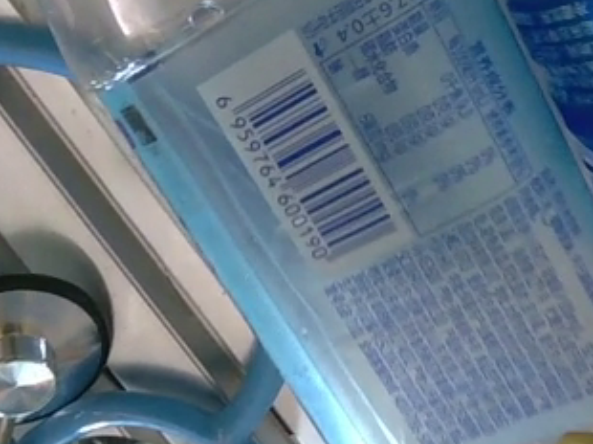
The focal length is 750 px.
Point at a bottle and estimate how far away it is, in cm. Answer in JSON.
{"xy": [276, 10], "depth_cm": 9.3}
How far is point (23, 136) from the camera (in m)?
0.17
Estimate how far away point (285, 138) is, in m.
0.10
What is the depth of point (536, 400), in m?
0.11
